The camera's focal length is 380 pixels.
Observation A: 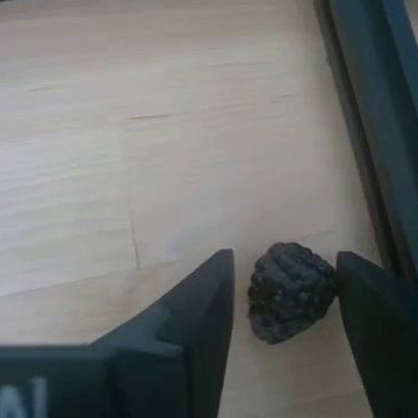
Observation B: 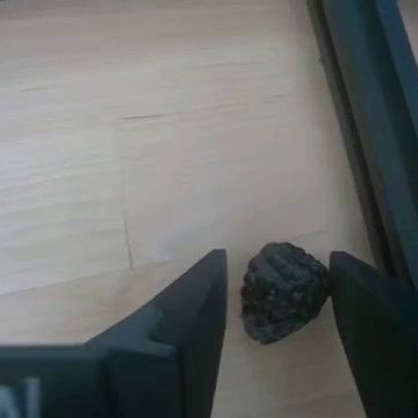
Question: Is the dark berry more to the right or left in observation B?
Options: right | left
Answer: right

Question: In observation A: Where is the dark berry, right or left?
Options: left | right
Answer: right

